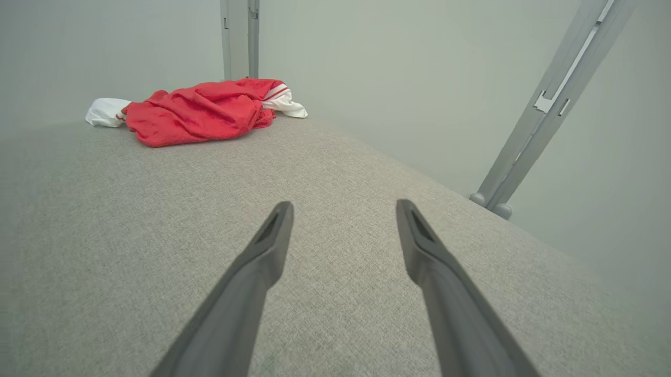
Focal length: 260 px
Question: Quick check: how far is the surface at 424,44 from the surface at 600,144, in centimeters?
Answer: about 42.1 cm

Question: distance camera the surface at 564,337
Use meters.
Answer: about 0.203 m

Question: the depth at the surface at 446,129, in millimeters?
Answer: about 653 mm

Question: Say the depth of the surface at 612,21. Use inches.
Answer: about 16.0 in

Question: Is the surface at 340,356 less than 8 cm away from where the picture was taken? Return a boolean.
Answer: false

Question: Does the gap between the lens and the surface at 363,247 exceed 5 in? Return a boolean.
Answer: true

